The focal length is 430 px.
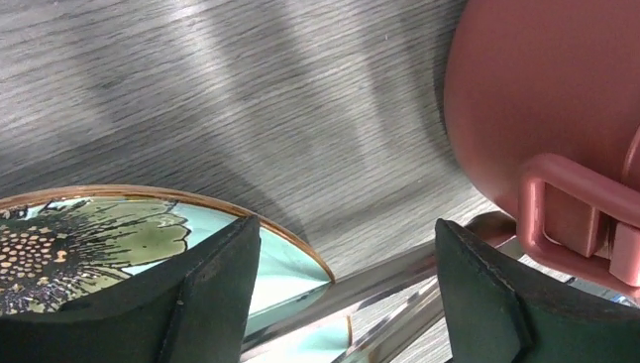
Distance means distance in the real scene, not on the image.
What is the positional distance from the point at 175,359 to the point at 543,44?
0.432 feet

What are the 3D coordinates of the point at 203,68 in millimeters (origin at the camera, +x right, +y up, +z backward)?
(-39, 38, -145)

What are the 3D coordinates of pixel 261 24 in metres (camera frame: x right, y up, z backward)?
(-0.020, 0.053, -0.146)

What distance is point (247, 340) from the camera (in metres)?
0.159

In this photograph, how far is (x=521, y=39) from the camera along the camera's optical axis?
0.135m

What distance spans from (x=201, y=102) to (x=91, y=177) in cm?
4.3

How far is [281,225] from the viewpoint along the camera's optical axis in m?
0.186

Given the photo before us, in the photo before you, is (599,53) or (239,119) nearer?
(599,53)

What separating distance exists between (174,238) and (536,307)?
0.120 metres

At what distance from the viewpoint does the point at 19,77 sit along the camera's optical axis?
0.418 ft

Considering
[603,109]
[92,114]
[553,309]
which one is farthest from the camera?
[92,114]

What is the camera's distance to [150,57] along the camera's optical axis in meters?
0.137

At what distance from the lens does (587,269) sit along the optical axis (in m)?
0.121

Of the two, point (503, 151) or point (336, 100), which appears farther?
point (336, 100)

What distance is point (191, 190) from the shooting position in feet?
0.535

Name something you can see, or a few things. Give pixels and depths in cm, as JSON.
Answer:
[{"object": "plate", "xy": [60, 230], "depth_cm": 13.7}]

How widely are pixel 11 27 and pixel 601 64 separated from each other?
6.41 inches

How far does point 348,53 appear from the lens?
0.162 metres
